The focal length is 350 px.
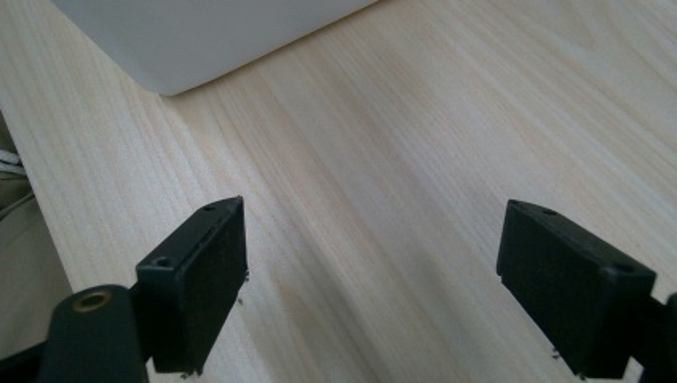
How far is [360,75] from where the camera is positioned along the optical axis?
0.158m

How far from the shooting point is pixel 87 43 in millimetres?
171

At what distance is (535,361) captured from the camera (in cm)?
12.0

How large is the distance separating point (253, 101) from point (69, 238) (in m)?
0.095

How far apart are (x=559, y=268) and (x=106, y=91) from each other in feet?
0.626

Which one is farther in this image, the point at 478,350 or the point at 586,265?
the point at 478,350

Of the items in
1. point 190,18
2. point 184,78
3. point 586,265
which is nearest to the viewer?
point 586,265

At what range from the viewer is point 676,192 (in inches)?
5.36

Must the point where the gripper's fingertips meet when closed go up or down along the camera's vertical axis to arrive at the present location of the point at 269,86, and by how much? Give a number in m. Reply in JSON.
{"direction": "up", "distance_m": 0.054}

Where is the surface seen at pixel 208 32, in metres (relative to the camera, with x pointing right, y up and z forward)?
(-0.049, 0.060, 0.130)

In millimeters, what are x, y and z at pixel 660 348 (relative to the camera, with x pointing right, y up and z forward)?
(56, -28, 60)

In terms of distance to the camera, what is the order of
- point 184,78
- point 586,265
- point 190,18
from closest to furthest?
point 586,265
point 190,18
point 184,78

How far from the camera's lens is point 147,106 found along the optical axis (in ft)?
0.520

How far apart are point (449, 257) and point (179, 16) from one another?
0.427 feet

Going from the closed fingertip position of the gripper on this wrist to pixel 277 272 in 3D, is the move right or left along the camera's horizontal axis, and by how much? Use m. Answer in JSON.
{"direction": "left", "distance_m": 0.032}

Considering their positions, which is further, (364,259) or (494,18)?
(494,18)

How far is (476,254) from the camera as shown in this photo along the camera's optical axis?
132mm

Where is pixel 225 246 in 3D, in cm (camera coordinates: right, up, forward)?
(-2.6, -1.3, 8.1)

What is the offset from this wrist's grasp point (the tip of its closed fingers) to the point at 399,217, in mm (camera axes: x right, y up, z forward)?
(16, -4, 25)

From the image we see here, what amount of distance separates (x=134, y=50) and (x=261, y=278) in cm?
9.5

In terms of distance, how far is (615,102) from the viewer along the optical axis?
14.9 cm

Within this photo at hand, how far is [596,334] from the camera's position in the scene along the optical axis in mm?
67

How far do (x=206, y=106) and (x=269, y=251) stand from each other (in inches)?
2.89

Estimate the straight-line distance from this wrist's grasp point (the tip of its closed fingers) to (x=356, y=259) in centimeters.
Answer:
2.9

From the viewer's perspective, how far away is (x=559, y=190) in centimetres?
13.8

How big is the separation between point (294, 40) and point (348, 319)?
128 millimetres

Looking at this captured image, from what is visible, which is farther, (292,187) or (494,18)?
(494,18)
